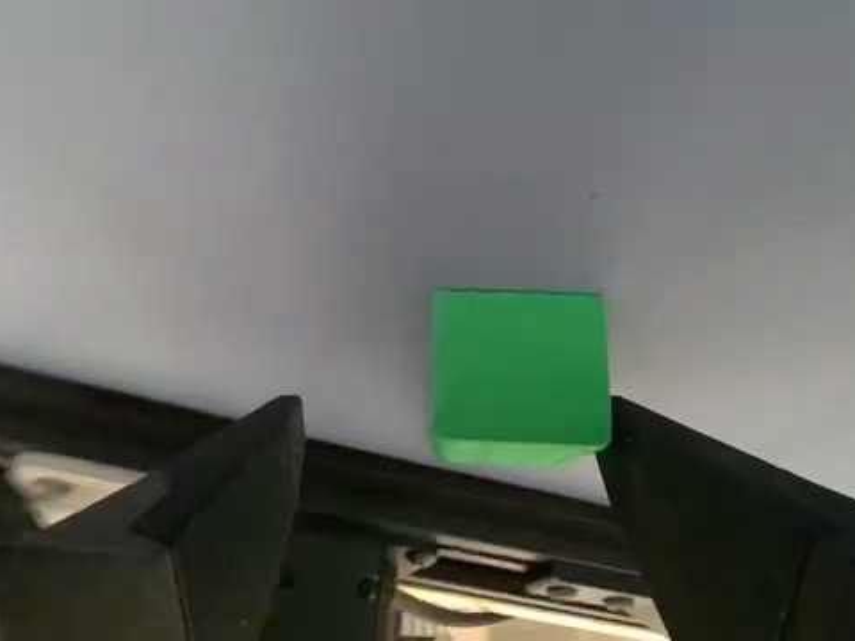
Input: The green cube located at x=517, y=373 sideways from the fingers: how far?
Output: right by 11 millimeters
